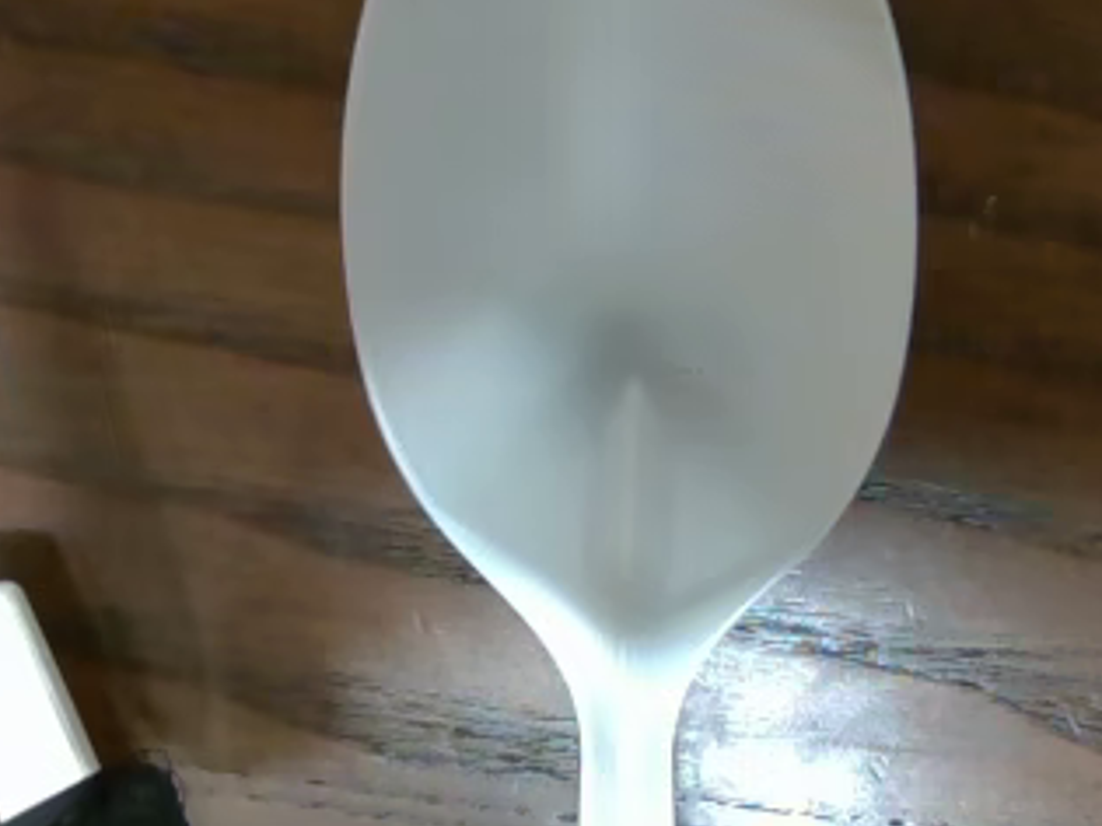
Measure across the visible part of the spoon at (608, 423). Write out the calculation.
Physical size ≈ 3.6 cm
Edge pixels: (379, 423), (886, 423)
Size in pixels = 886 − 379 = 507 px
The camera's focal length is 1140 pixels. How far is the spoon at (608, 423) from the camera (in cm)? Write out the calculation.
Depth = focal length × physical size / size in pixels = 1140 × 3.6 / 507 = 8.1 cm
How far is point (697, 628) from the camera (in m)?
0.090
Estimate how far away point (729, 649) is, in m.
0.097
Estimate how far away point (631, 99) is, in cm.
7.5
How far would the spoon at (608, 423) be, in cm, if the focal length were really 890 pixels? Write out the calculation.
Depth = focal length × physical size / size in pixels = 890 × 3.6 / 507 = 6.3 cm
